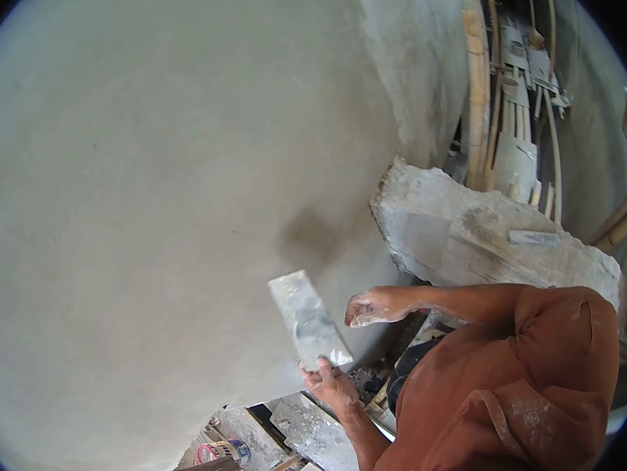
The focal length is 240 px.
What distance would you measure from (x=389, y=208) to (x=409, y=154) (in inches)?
10.22

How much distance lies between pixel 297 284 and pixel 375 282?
2.311 feet

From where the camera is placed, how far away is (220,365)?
438 mm

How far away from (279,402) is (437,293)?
5.214ft

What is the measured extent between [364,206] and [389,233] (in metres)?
0.230

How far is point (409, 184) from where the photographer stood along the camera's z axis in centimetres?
66.5

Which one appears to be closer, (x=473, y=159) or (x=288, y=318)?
(x=288, y=318)

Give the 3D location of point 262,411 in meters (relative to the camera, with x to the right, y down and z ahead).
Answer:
(-0.359, 1.321, 1.430)

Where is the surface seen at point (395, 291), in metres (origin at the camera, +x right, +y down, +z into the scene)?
(0.143, 0.096, 0.398)

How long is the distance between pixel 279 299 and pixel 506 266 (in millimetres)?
611

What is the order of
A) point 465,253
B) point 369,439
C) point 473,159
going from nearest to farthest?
1. point 369,439
2. point 465,253
3. point 473,159

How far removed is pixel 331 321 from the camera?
38.4 cm

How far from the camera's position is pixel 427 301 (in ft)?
1.238

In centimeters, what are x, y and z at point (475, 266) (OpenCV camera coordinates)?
(49.4, 8.7, 60.7)

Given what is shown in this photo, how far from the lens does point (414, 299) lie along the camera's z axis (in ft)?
1.259

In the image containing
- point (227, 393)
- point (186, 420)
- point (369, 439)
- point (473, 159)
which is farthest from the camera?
point (473, 159)

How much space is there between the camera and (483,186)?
1.160 meters

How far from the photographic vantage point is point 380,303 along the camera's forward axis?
402 millimetres

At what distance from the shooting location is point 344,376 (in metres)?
0.427

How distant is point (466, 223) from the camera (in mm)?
556

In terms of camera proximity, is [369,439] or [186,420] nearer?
[369,439]

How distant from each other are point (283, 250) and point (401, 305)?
9.57 inches
